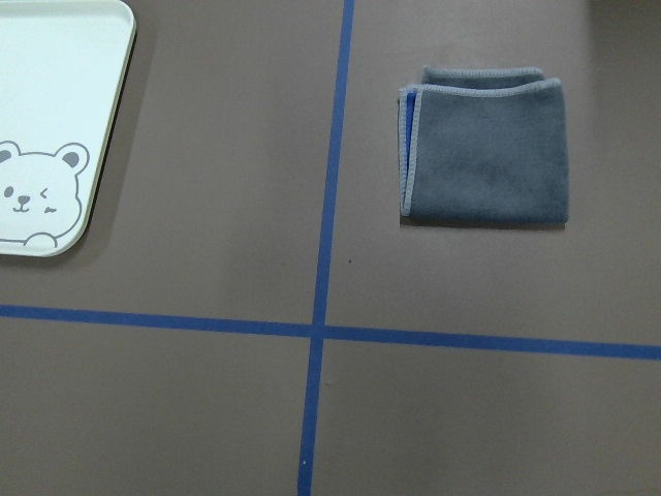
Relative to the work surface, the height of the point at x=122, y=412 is 0 centimetres.
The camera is 36 centimetres above the work surface.
